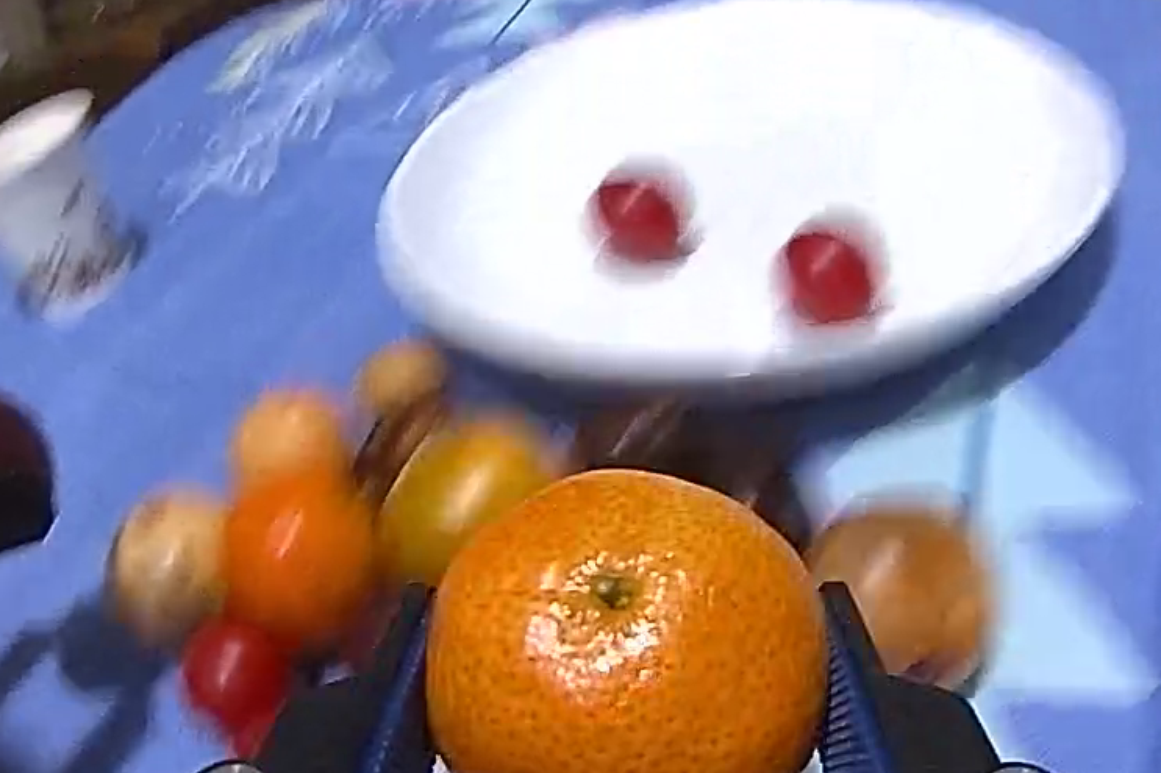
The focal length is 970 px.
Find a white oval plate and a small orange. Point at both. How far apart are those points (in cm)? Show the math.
White oval plate: pixel (924, 119), depth ≈ 36.2 cm
Small orange: pixel (628, 641), depth ≈ 9.5 cm
Gap across the image ≈ 17.1 cm
Depth gap = 36.2 − 9.5 = 26.7 cm
Straight-line distance = √(gap across the image² + depth gap²) = √(17.1² + 26.7²) = 31.7 cm
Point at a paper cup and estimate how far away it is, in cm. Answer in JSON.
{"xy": [30, 191], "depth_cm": 35.5}
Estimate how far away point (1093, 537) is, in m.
0.216
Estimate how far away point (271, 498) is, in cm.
21.4
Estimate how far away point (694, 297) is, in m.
0.307
